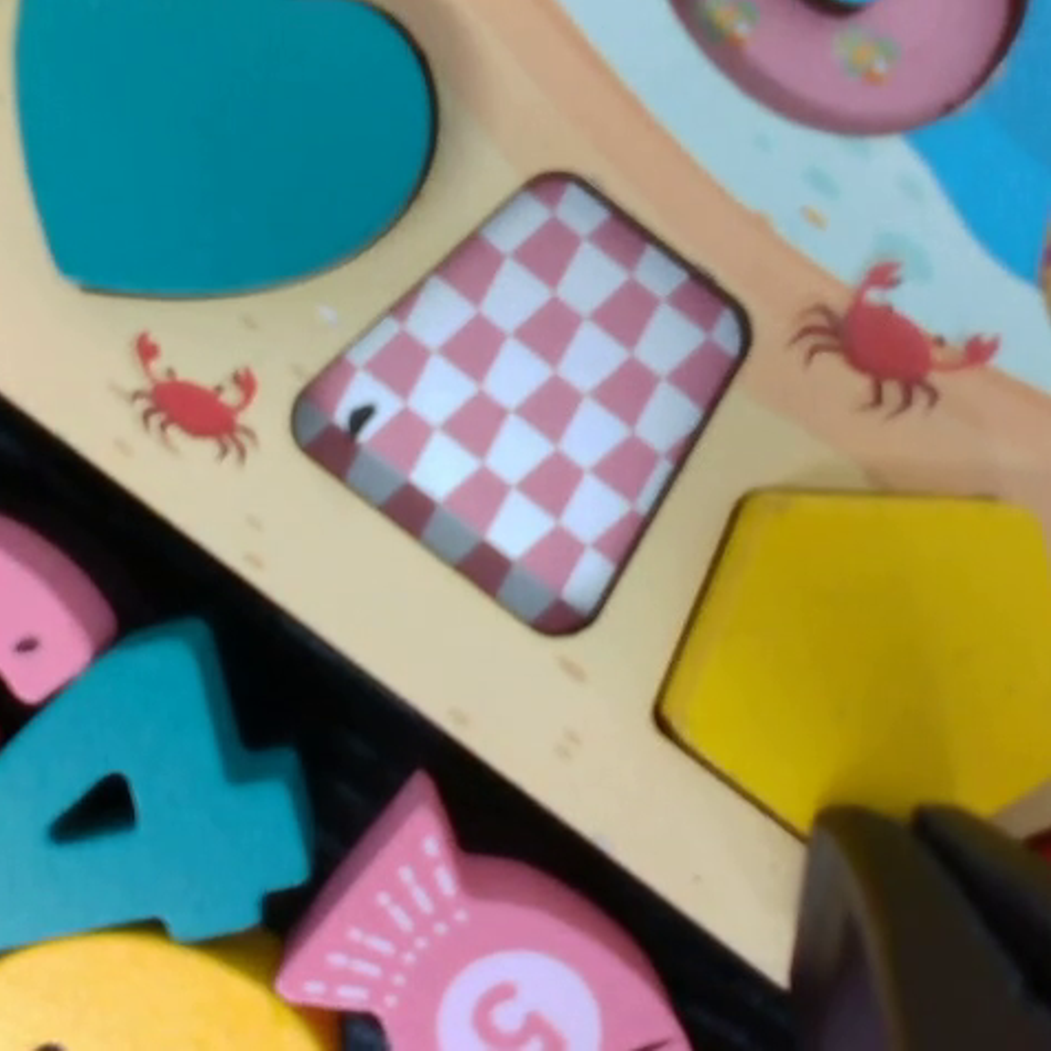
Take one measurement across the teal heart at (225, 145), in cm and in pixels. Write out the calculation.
Physical size ≈ 3.6 cm
Edges: (25, 145), (432, 145)
Size in the image = 432 - 25 = 407 px
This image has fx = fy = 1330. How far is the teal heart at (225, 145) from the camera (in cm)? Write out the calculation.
Distance from the camera = focal length * physical size / size in the image = 1330 * 3.6 / 407 = 11.8 cm
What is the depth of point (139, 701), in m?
0.122
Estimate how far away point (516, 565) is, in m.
0.127
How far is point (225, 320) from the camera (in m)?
0.123
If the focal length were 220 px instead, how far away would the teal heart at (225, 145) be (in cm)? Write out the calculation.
Distance from the camera = focal length * physical size / size in the image = 220 * 3.6 / 407 = 1.9 cm
